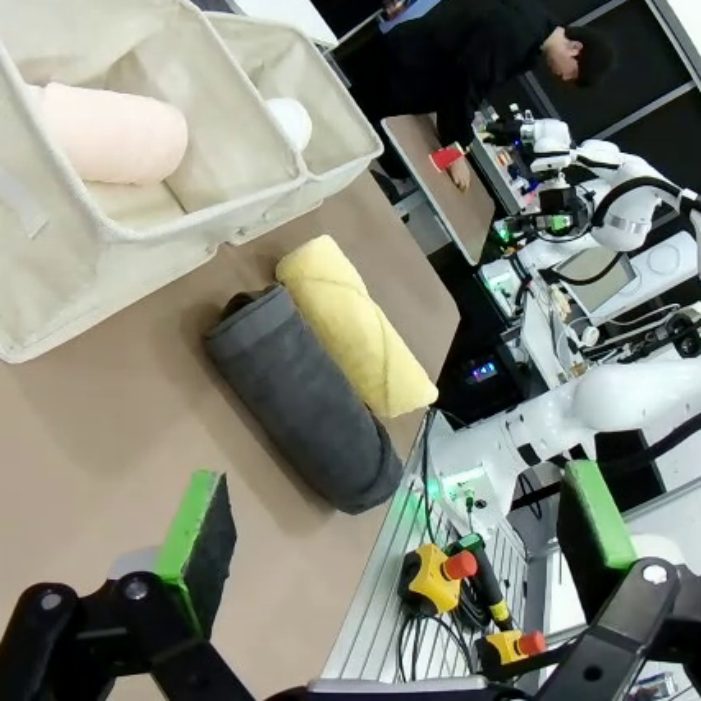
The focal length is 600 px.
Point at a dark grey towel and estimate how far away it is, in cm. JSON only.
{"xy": [266, 352], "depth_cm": 46.7}
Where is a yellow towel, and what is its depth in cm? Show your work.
Location: (350, 324)
Edges: (299, 249), (409, 410)
Size in the image = √((409 − 299)² + (410 − 249)²) = 195 px
Physical size ≈ 20.9 cm
Depth = focal length × physical size / size in the image = 600 × 20.9 / 195 = 64.3 cm
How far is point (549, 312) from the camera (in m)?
2.560
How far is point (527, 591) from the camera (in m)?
1.154
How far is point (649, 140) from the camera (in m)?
4.157
